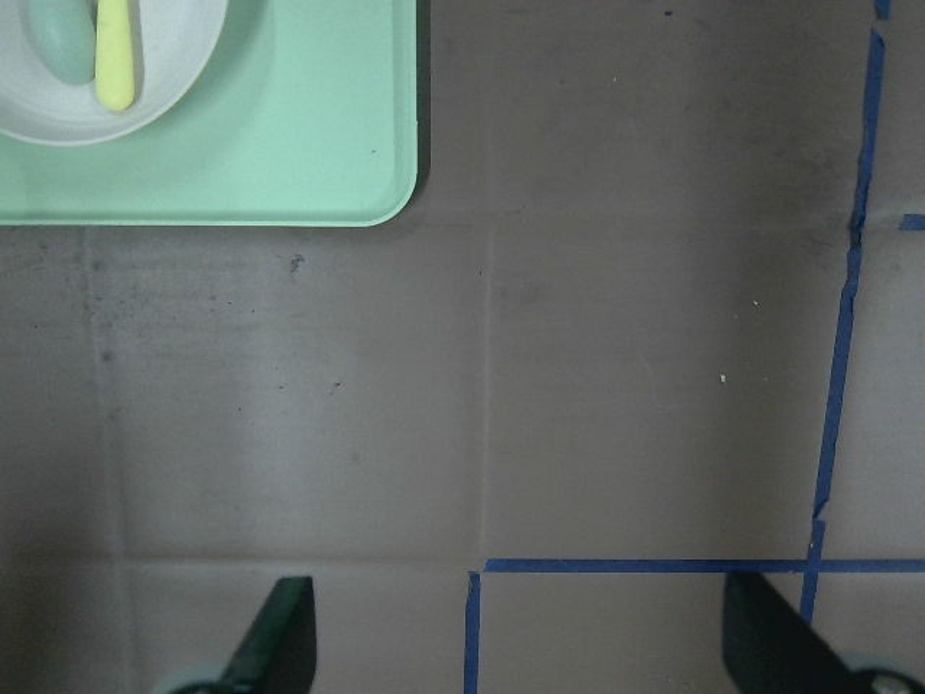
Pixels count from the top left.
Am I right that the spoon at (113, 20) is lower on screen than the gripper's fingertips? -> No.
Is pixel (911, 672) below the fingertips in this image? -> Yes.
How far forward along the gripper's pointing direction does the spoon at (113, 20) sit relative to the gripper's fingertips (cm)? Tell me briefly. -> 24.1 centimeters more.
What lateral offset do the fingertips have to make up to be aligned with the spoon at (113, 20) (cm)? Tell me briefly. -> 21.5 centimeters left, more or less.
